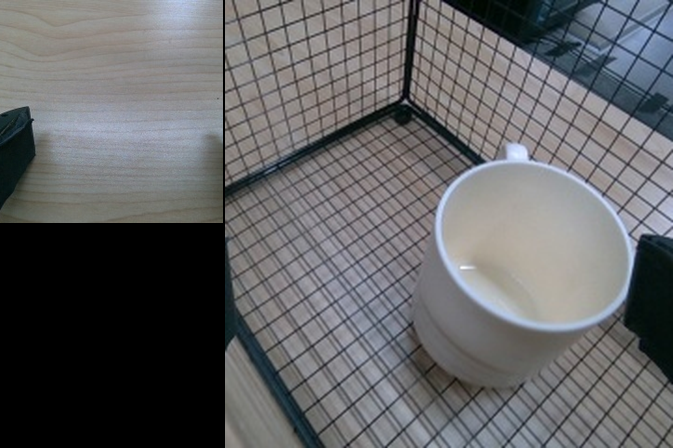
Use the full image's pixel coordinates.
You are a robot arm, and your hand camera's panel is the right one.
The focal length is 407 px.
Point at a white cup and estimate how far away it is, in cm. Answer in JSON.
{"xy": [520, 271], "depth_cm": 23.9}
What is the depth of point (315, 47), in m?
0.386
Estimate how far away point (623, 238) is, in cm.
16.6
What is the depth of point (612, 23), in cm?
149.7
